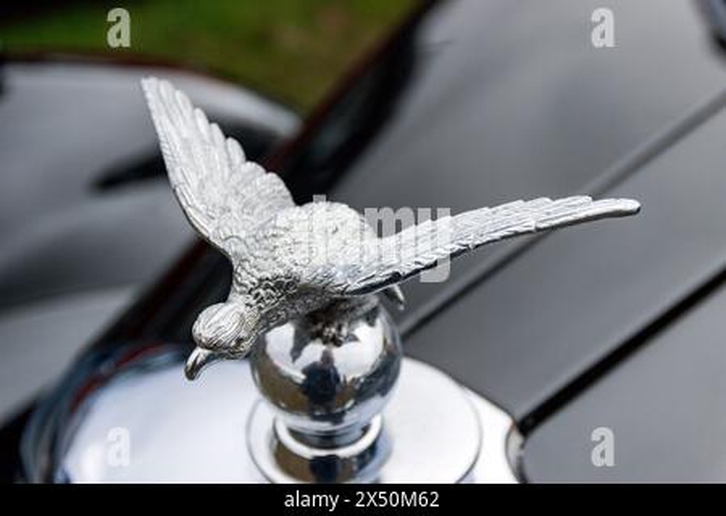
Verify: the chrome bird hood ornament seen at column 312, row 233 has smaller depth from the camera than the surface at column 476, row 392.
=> yes
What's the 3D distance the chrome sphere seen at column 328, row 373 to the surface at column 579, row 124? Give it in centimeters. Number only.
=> 17.9
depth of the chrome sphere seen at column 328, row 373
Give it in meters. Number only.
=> 0.548
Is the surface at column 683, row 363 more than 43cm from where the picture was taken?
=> yes
